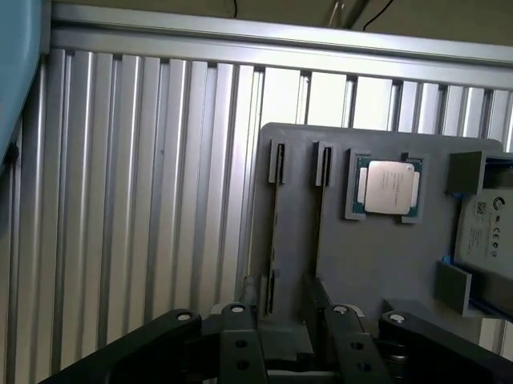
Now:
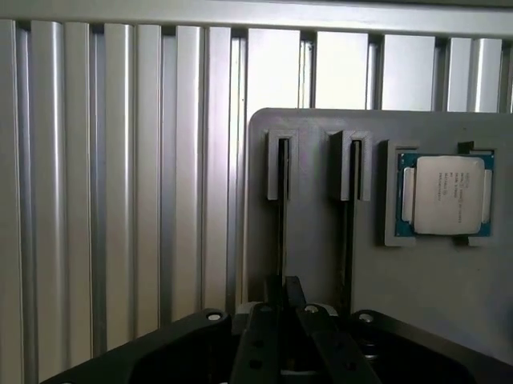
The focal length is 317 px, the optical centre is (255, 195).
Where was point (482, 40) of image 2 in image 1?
[424, 84]
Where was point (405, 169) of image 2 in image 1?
[361, 168]
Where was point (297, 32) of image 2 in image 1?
[298, 71]
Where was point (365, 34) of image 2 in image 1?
[345, 75]
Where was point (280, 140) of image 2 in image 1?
[279, 144]
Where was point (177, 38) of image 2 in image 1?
[217, 71]
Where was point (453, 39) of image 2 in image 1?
[405, 82]
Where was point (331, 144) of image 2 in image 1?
[313, 149]
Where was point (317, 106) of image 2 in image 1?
[308, 123]
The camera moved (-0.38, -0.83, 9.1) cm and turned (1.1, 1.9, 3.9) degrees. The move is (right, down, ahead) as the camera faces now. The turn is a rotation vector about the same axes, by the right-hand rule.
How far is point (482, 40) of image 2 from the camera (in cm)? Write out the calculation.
Match in image 1: (424, 84)
Lens distortion: small
Corrected for the turn = (424, 84) rotated by (-1.1, -1.9, -3.9) degrees = (402, 82)
Parallax in x = 402 - 482 = -80 px
Pixels from centre = 402 - 255 = 147 px
Depth = (focal length · move right - pixels from centre · move ahead) / parallax = (317 · (-0.38) - 147 · 9.1) / (-80) = (-120.46 - 1337.7) / (-80) = -1458.16 / (-80) = 18.2 cm
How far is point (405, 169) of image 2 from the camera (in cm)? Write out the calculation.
Match in image 1: (361, 168)
Lens distortion: small
Corrected for the turn = (361, 168) rotated by (-1.1, -1.9, -3.9) degrees = (347, 168)
Parallax in x = 347 - 405 = -58 px
Pixels from centre = 347 - 255 = 92 px
Depth = (focal length · move right - pixels from centre · move ahead) / parallax = (317 · (-0.38) - 92 · 9.1) / (-58) = (-120.46 - 837.2) / (-58) = -957.66 / (-58) = 16.5 cm
